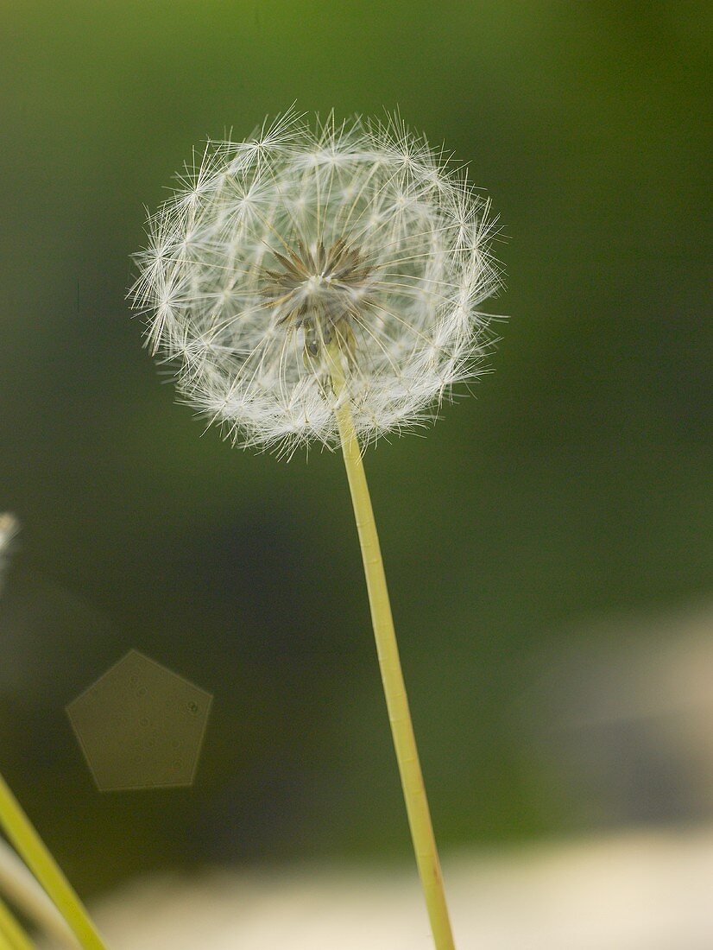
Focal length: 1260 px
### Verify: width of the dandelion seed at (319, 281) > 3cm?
yes

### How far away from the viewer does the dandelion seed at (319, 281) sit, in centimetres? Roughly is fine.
roughly 14cm

